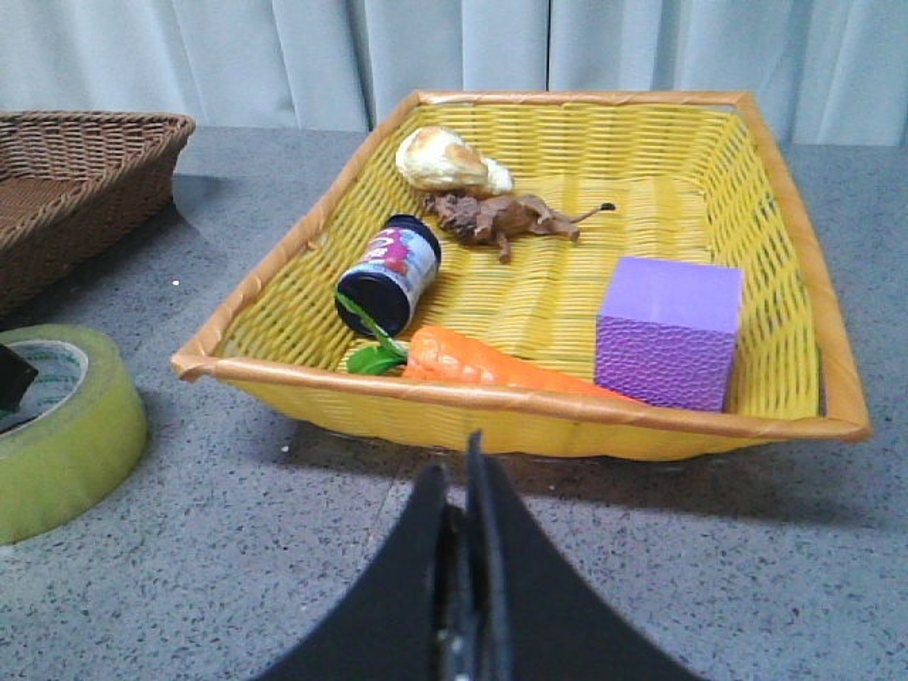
A vertical partition drawn in the image halfway between the brown toy animal and the tape splits the picture in two. Which part holds the tape: left or right?
Options: right | left
left

Suppose the yellow woven basket seen at <688, 163> gets bumped rightward in the photo. Does that move it toward the centre?
Options: no | yes
no

With y pointing up, when moving the mouse from the tape to the brown toy animal, is the vertical offset positive or negative?
Options: positive | negative
positive

Which of the brown toy animal or the textured purple block seen at <667, 322> could a straight wire from the camera reach using the shorter length?
Options: the brown toy animal | the textured purple block
the textured purple block

Nudging the tape so it sits nearer the image's vertical centre line means moving it which way, right or left?
Options: right | left
right

If the brown toy animal and the tape were lined up directly in front of the lens without changing how far each is from it, which would be at least partly hidden, the brown toy animal or the tape?
Options: the tape | the brown toy animal
the brown toy animal

